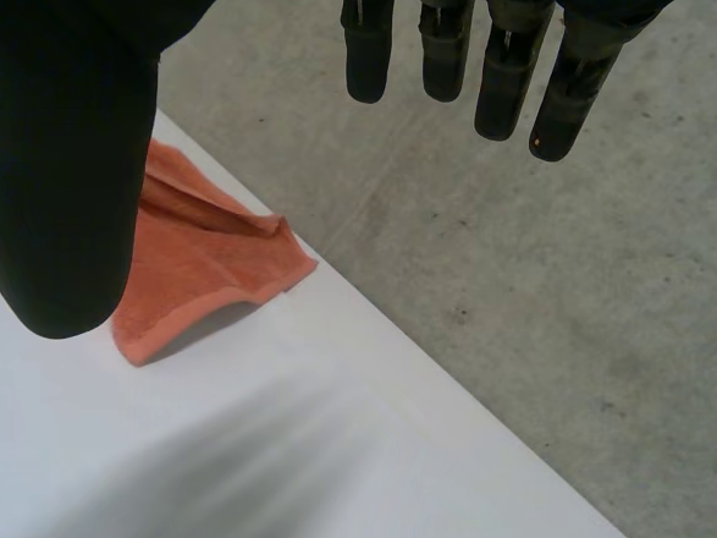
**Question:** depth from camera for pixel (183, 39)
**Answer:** 793 millimeters

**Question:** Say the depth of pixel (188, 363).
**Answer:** 381 millimeters

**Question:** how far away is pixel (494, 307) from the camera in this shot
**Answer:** 629 millimeters

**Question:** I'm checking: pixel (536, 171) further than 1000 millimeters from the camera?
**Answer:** No

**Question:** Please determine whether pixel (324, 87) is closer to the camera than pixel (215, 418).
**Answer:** No

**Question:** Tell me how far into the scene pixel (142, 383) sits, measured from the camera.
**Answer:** 346 millimeters

